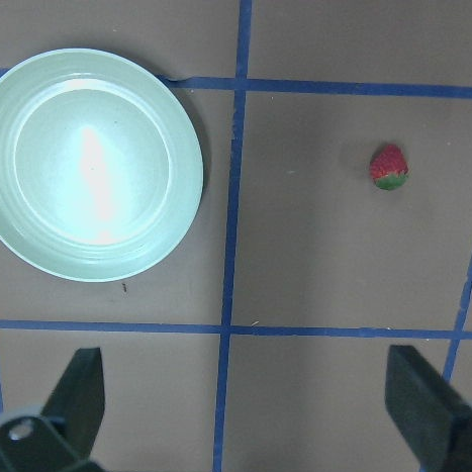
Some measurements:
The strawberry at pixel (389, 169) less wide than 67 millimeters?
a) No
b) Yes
b) Yes
